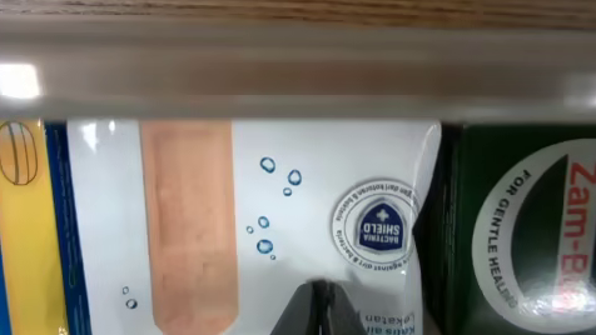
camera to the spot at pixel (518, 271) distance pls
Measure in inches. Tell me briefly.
About 4.1 inches from the camera.
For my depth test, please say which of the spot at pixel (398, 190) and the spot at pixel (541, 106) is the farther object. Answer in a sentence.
The spot at pixel (541, 106), it's more distant.
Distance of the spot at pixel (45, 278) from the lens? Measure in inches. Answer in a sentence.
I'd say 3.9 inches.
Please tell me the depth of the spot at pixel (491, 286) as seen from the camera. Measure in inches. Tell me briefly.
Maybe 4.1 inches.
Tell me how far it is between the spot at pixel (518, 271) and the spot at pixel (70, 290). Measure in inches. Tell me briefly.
Roughly 4.4 inches in a straight line.
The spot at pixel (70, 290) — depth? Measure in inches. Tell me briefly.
Roughly 3.9 inches from the viewpoint.
